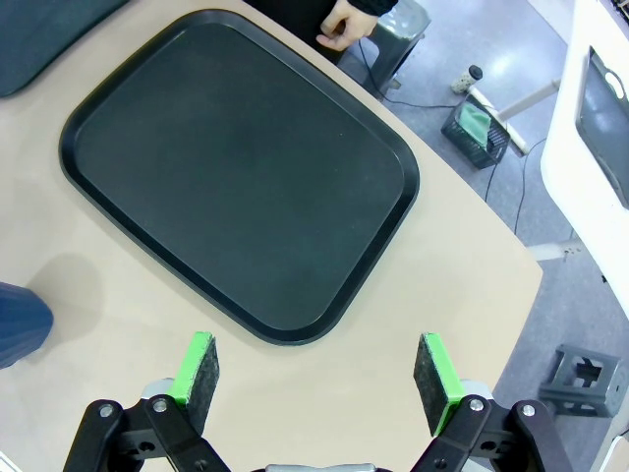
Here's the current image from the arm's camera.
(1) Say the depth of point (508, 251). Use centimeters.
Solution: Point (508, 251) sits 43.4 centimeters from the camera.
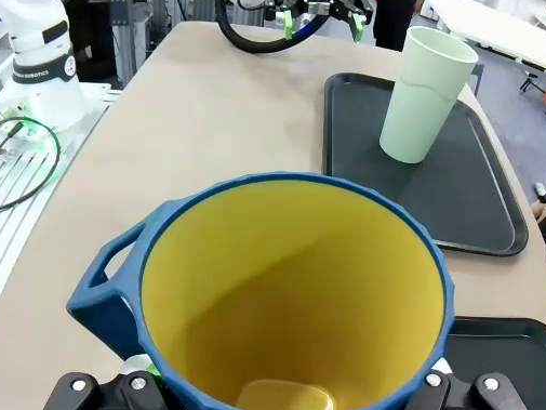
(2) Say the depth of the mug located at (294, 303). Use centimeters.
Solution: The mug located at (294, 303) sits 14.5 centimeters from the camera.
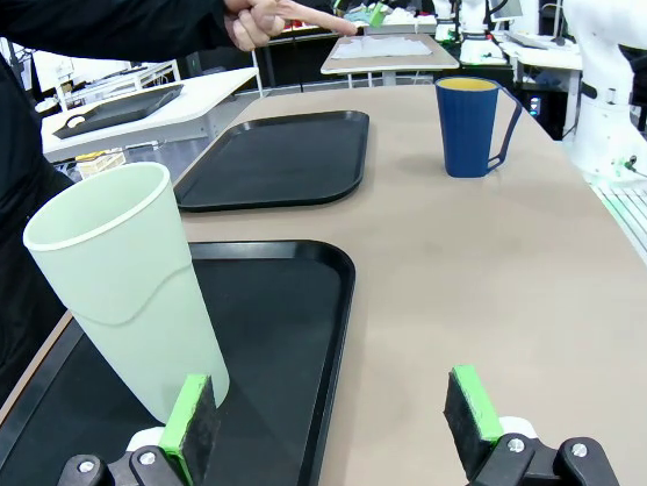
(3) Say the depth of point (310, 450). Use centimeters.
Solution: Point (310, 450) sits 23.6 centimeters from the camera.
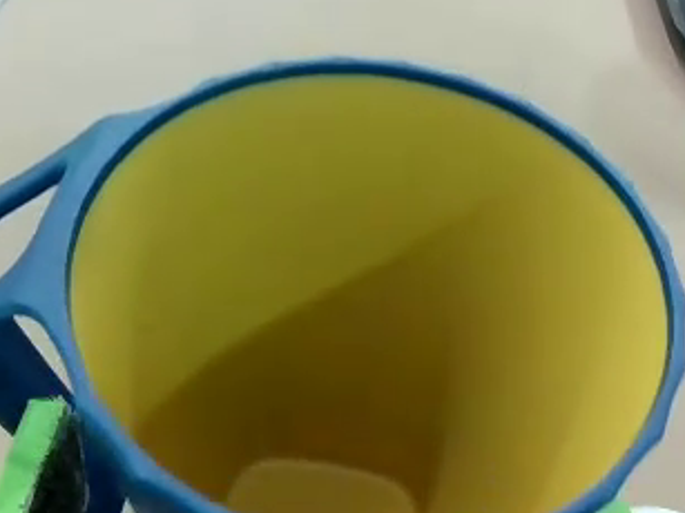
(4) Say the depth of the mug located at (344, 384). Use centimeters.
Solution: The mug located at (344, 384) sits 17.6 centimeters from the camera.
